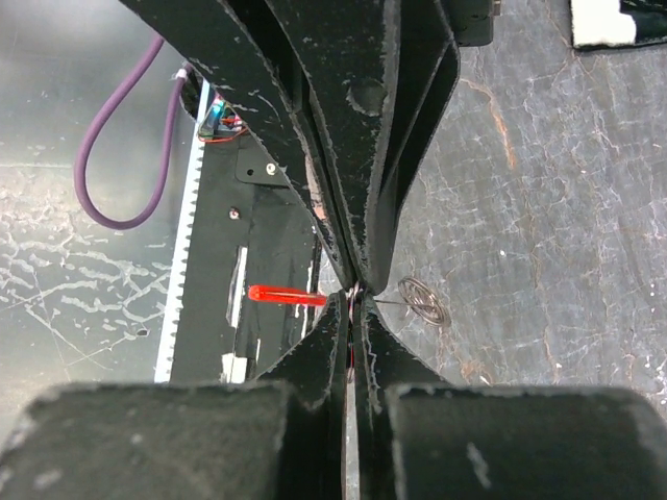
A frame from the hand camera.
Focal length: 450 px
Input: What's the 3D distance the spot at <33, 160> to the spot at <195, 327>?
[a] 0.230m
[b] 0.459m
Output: a
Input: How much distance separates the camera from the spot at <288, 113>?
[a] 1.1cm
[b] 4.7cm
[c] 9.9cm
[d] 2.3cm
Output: c
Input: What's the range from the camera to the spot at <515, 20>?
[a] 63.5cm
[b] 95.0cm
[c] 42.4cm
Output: c
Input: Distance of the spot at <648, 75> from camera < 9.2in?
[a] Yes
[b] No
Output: b
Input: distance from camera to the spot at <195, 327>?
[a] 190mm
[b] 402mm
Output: b
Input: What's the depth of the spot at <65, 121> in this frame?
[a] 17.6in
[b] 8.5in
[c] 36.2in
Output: a
